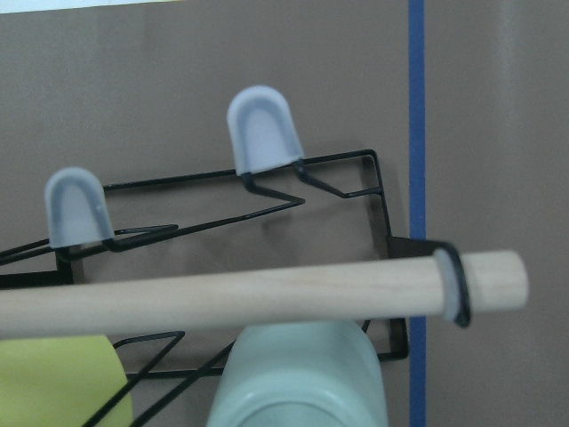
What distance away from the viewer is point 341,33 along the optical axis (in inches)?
11.11

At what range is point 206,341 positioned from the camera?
28.5 centimetres

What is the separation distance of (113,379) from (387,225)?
0.180 m

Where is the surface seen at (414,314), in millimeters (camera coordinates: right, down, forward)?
(31, 24, 100)

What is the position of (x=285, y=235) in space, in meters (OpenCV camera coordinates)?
(0.001, 0.014, 0.280)

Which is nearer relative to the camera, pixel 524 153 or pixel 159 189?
pixel 524 153

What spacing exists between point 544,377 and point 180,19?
34.3 cm

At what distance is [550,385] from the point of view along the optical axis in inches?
10.03

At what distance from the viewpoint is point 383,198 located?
0.882 ft

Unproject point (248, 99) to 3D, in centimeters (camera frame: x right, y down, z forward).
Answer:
(-1.1, -3.6, 12.8)

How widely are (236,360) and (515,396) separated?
203mm

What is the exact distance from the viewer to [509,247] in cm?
26.2

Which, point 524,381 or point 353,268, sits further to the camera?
point 524,381

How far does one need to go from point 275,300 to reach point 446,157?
20.8 cm

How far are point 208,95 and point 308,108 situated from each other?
7.2 centimetres

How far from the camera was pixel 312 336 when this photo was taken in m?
0.154

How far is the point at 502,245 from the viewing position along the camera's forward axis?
262mm

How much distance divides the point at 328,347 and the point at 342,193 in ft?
0.460

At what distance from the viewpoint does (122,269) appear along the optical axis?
0.296 m

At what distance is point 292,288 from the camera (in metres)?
0.101

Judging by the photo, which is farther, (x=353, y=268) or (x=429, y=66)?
(x=429, y=66)
